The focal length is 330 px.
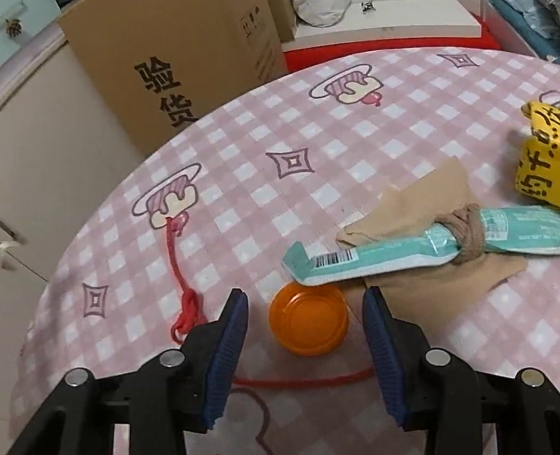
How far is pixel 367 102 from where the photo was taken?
7.75 inches

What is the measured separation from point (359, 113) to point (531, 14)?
105.0cm

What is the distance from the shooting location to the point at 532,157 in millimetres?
101

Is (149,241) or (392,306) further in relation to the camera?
(149,241)

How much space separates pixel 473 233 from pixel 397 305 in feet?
0.136

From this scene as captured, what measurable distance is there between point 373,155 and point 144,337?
15.3 cm

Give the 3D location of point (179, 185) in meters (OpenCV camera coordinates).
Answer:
(-0.064, -0.026, 0.202)

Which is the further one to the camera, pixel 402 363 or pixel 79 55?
pixel 79 55

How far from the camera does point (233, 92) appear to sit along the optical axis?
29.07 inches

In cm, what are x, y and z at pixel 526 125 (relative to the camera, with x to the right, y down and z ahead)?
(14.8, -6.1, 15.1)

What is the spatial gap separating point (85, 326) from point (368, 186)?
177mm

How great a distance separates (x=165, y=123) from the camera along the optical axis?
0.847 meters

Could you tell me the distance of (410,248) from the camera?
115 millimetres

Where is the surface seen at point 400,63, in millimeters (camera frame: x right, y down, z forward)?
(88, -122, 213)

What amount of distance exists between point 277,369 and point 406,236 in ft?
0.240

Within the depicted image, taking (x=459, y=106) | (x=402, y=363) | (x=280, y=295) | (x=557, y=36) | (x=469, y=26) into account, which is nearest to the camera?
(x=402, y=363)

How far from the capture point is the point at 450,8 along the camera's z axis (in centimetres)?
88.0

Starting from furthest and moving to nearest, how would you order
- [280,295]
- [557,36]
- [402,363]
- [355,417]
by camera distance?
[557,36], [280,295], [355,417], [402,363]

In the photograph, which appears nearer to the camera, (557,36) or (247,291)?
(247,291)

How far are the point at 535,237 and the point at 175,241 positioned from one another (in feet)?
0.586

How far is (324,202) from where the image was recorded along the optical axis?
0.162m

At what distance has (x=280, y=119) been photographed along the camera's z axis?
0.210m

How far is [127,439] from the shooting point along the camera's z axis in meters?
0.119
